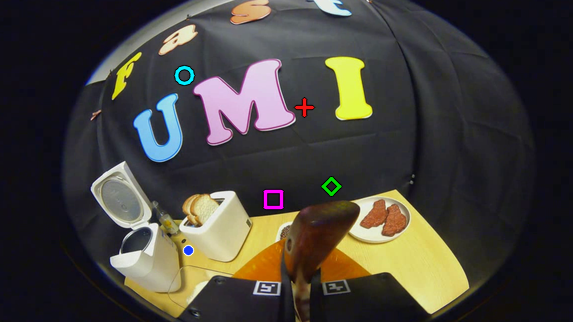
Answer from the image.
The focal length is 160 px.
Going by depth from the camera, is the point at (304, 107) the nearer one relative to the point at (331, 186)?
yes
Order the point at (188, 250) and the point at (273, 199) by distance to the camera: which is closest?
Going with the point at (188, 250).
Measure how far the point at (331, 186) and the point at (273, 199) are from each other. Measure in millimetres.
About 250 millimetres apart.
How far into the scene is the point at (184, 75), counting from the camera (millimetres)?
Looks like 462 millimetres.
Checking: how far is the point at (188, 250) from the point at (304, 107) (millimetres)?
The distance is about 741 millimetres.
